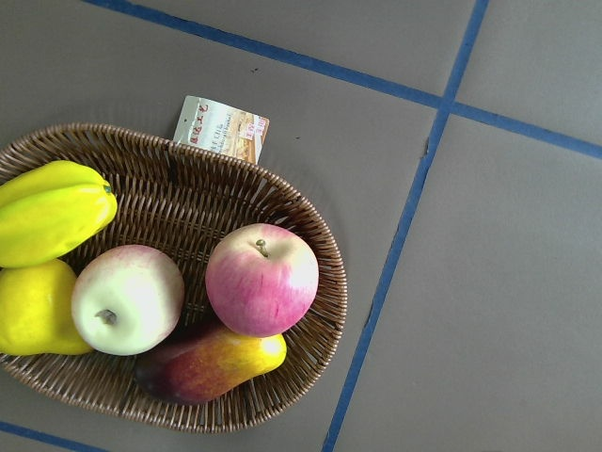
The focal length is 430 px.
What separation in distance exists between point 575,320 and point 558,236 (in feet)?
0.26

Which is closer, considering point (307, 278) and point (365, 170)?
point (307, 278)

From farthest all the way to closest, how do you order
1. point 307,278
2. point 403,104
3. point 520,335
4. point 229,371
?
point 520,335
point 403,104
point 229,371
point 307,278

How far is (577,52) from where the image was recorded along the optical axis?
0.35 meters

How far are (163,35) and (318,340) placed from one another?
0.28m

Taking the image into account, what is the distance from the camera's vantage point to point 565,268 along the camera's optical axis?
380 mm

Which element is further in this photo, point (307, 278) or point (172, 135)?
point (172, 135)

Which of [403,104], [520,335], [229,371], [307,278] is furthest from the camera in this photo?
[520,335]

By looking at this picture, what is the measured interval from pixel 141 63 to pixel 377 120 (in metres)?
0.20

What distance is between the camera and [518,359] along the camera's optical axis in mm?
394

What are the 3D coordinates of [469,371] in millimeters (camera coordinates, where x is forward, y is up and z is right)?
(396, -134, 153)

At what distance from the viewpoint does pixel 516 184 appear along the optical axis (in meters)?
0.37

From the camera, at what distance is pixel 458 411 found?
0.40 metres

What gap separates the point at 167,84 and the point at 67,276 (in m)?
0.17

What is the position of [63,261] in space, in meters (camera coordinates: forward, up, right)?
(0.373, -0.032, -0.205)

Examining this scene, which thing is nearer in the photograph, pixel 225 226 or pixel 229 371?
pixel 229 371

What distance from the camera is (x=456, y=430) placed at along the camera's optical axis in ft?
1.33

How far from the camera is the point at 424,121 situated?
0.36 metres

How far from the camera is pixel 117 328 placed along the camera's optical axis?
309 mm

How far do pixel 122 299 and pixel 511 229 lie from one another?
31.7 cm

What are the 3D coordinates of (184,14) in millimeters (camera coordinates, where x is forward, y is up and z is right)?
(348, 168, -94)

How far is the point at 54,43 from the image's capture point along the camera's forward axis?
0.35 m

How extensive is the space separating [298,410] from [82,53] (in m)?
0.36
